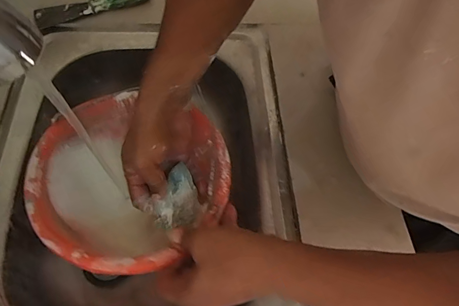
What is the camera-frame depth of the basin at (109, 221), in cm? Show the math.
Edge pixels: (23, 181), (231, 179)
Physical size across the line of sight ≈ 27.8 cm
Apparent size = √((231 - 23)² + (181 - 179)²) = 208 px
Focal length ≈ 350 px
Distance = focal length × physical size / apparent size = 350 × 27.8 / 208 = 46.8 cm
